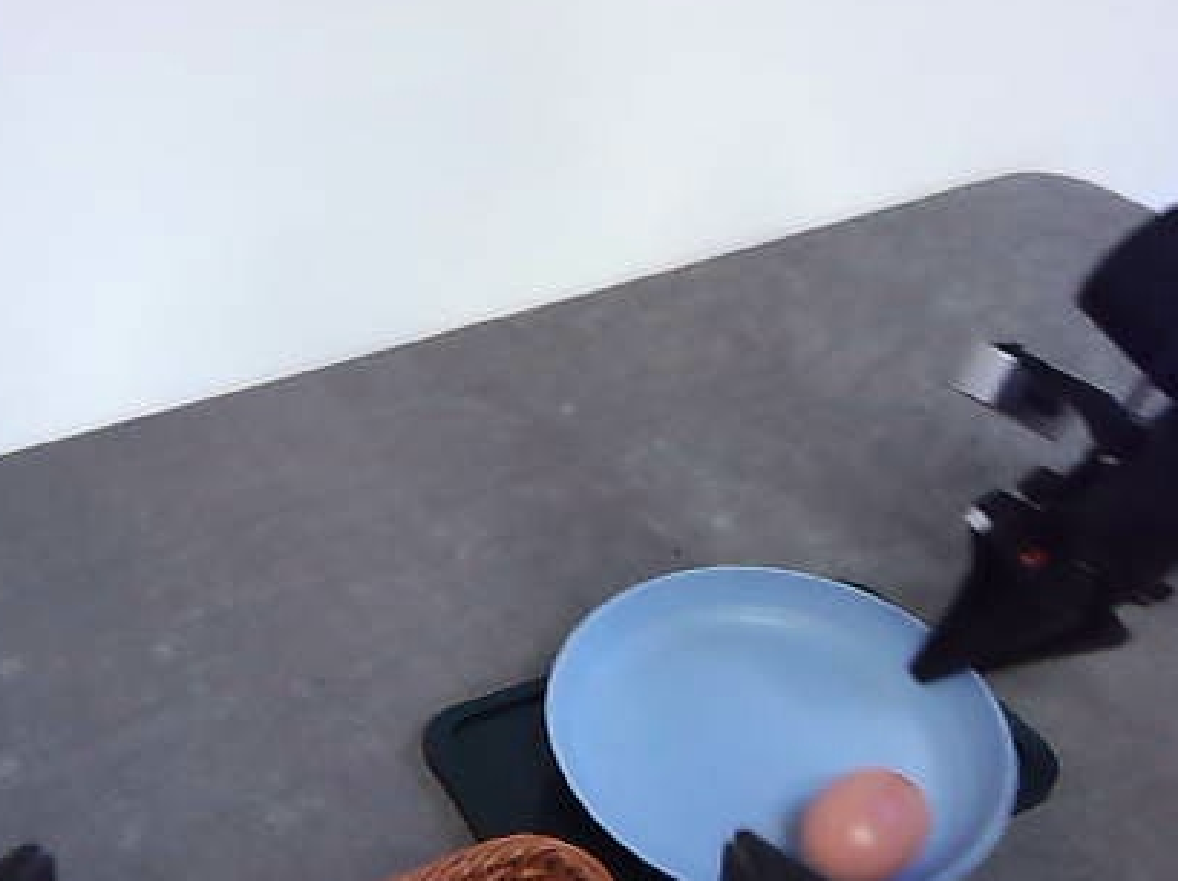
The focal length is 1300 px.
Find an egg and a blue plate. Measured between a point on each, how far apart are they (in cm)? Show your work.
Egg: pixel (868, 824), depth: about 56.2 cm
Blue plate: pixel (721, 689), depth: about 67.1 cm
Gap across the image: about 5.9 cm
Depth gap = 67.1 - 56.2 = 10.9 cm
Distance = sqrt(gap across the image^2 + depth gap^2) = sqrt(5.9^2 + 10.9^2) = 12.4 cm
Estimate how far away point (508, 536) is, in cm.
78.2
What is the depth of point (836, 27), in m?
0.979
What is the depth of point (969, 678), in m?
0.629
